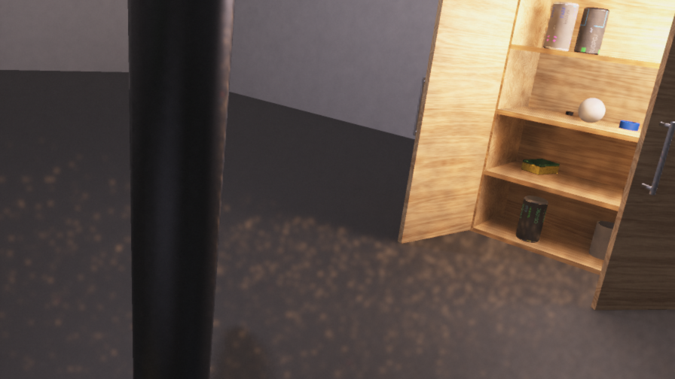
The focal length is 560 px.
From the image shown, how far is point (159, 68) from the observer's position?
0.358 m

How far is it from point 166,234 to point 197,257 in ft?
0.109

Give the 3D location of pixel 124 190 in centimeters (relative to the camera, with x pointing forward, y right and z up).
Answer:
(160.6, -61.2, -0.3)

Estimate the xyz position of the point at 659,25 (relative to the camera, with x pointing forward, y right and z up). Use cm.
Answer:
(148.8, 85.8, 43.8)

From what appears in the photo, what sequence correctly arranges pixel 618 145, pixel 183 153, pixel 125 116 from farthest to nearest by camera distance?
1. pixel 125 116
2. pixel 618 145
3. pixel 183 153

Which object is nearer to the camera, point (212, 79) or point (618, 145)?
point (212, 79)

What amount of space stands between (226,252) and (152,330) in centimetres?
84.0

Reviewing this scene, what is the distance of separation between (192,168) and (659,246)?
1.166 metres

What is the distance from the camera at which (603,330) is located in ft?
3.785

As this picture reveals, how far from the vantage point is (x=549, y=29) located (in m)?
1.495

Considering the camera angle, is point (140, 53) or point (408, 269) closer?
point (140, 53)

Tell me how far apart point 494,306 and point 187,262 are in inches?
35.88

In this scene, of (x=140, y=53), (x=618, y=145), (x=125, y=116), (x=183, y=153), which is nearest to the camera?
(x=140, y=53)

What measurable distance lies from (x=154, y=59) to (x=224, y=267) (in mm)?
900

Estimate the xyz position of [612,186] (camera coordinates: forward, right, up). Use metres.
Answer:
(1.611, 0.792, 0.010)

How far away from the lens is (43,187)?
1.543 meters

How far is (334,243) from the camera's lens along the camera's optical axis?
4.675 ft

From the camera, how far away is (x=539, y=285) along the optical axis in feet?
4.378

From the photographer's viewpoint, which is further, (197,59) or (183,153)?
(183,153)

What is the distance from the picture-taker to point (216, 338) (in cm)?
94.5

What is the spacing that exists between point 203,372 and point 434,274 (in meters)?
0.887

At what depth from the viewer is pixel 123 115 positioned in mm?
2618

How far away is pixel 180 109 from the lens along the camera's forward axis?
37.1 cm
